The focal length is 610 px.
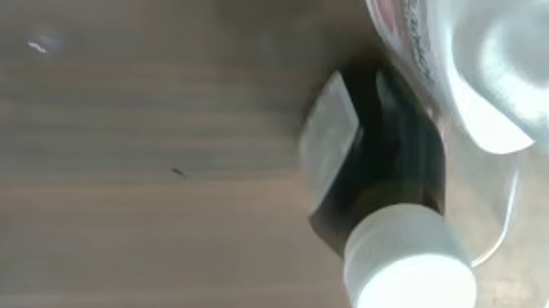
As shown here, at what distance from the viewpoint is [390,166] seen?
168mm

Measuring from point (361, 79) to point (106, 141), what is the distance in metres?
0.10

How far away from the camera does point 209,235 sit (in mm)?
263

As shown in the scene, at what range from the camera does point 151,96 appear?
23.6cm

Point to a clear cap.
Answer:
[521, 19]

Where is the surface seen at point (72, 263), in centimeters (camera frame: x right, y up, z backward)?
(-8.1, -4.5, -26.7)

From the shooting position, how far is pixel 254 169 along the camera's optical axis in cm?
25.0

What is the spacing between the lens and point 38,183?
251 mm

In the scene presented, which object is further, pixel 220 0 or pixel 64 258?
pixel 64 258

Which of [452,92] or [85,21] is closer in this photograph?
[452,92]

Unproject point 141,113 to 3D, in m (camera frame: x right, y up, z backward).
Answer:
(-0.048, 0.015, -0.239)

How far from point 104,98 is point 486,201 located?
162 mm

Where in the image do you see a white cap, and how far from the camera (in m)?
[412, 284], 0.136 m

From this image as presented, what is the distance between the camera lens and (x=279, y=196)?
0.26m

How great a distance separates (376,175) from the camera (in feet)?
0.55

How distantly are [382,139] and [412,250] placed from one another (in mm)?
46

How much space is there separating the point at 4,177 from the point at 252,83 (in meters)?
0.10

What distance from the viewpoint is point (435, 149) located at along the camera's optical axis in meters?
0.17

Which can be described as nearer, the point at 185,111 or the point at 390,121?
the point at 390,121
